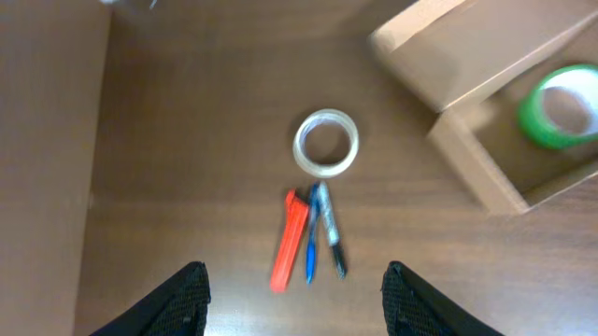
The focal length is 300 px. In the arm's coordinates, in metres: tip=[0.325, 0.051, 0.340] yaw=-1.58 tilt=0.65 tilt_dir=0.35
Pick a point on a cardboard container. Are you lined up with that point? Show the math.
Cardboard container: at (472, 63)
Where the gripper would land, going straight down: (363, 228)
Offset right in the image ≈ 0.134 m
Offset up in the image ≈ 0.197 m
Image right, in the arm's axes = (cos(yaw), sin(yaw)) = (cos(-1.58), sin(-1.58)) = (-0.009, -1.000)
Image up, in the arm's axes = (-sin(yaw), cos(yaw)) = (1.000, -0.009)
Move = offset right × image right + offset up × image up = 0.134 × (-0.009, -1.000) + 0.197 × (1.000, -0.009) = (0.196, -0.136) m
Goal = tip + move = (0.325, 0.051) + (0.196, -0.136) = (0.521, -0.085) m
Length of the move = √(0.196² + (-0.136)²) = 0.239 m
Lined up (within 0.02 m)? 0.239 ≥ 0.02, so no
